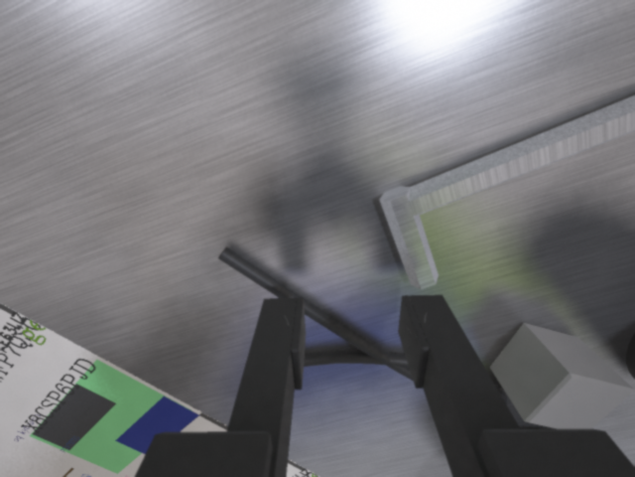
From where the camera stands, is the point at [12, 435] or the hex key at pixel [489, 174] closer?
the hex key at pixel [489, 174]
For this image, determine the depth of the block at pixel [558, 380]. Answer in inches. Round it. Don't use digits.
four inches
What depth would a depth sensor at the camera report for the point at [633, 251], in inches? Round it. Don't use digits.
four inches
